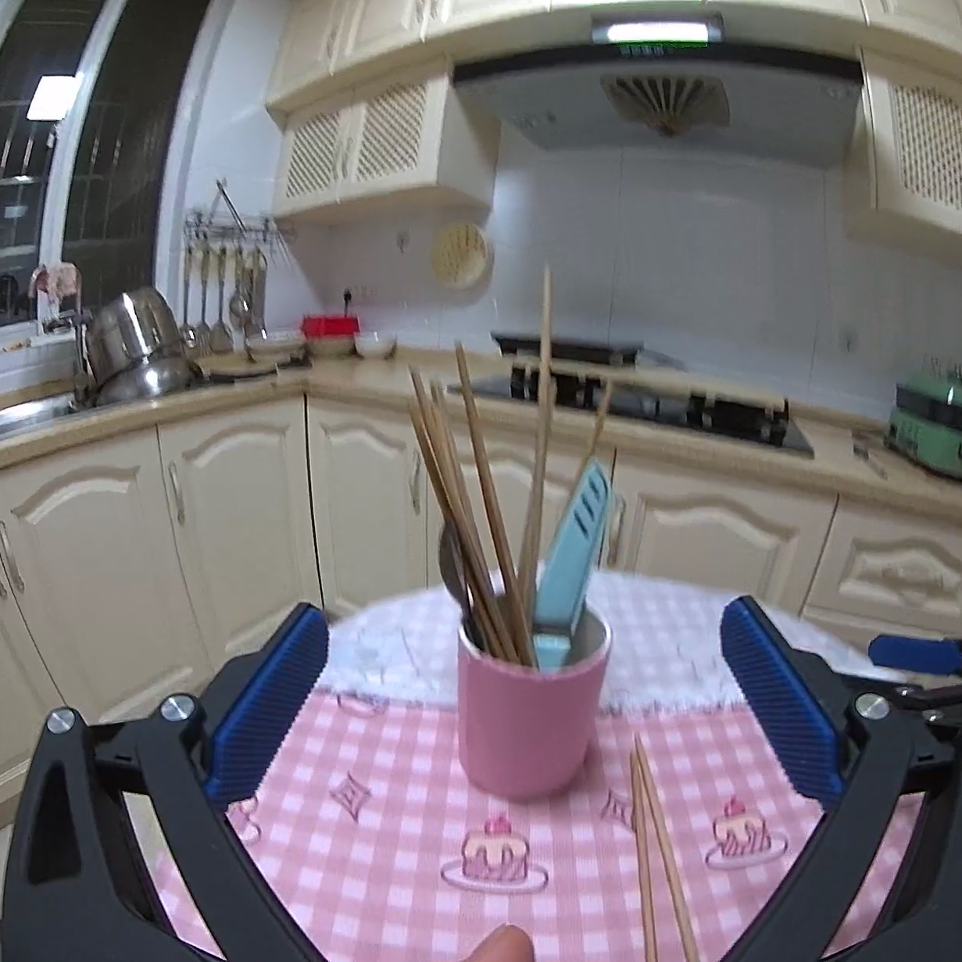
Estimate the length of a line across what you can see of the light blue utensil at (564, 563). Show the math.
Real size: about 2.7 cm
Edges: (546, 559), (591, 571)
Size in the image = sqrt((591 - 546)^2 + (571 - 559)^2) = 47 px
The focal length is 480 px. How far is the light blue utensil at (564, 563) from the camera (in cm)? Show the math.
Distance from the camera = focal length * real size / size in the image = 480 * 2.7 / 47 = 27.6 cm
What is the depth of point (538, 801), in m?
0.240
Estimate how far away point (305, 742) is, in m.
0.258
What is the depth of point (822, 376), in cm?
112.4
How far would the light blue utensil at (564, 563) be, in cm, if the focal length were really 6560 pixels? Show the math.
Distance from the camera = focal length * real size / size in the image = 6560 * 2.7 / 47 = 376.9 cm
